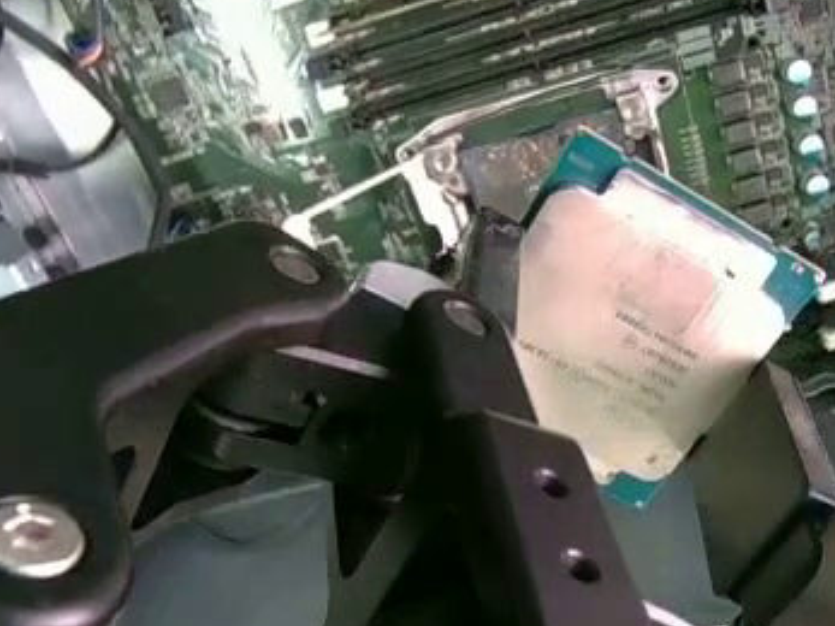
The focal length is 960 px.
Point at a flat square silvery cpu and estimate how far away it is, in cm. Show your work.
Pixel: (646, 335)
Endpoints: (517, 248), (738, 389)
Span in pixels = sqrt((738 - 517)^2 + (389 - 248)^2) = 262 px
Actual span: about 4.2 cm
Depth = focal length * actual span / span in pixels = 960 * 4.2 / 262 = 15.4 cm
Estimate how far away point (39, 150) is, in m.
0.358
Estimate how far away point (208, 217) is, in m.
0.356
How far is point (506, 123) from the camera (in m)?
0.335
